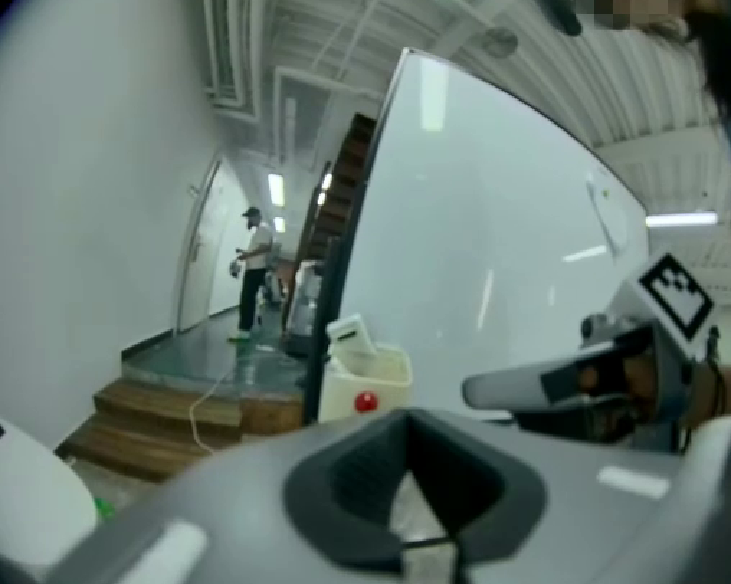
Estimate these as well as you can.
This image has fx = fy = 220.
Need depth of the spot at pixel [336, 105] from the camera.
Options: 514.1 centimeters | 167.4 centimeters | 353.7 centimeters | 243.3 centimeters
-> 167.4 centimeters
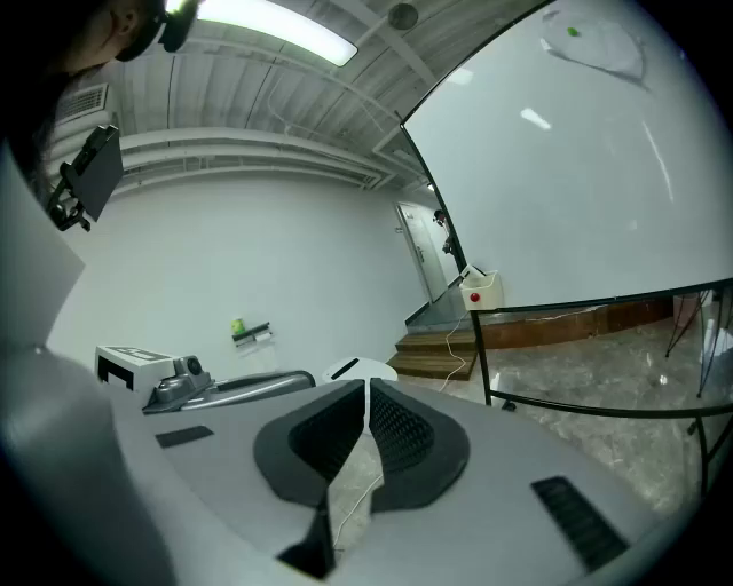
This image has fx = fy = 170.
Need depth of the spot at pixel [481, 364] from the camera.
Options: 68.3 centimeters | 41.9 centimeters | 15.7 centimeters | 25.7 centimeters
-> 68.3 centimeters
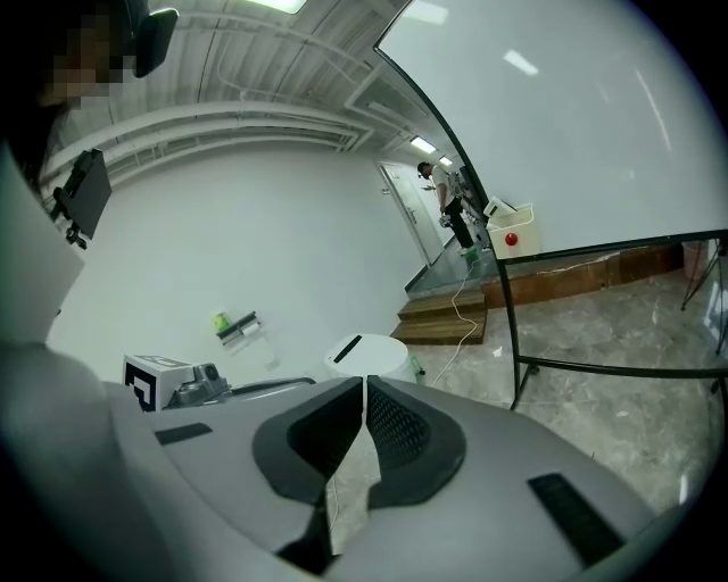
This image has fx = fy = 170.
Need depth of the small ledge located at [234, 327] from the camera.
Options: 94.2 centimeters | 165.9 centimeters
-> 94.2 centimeters
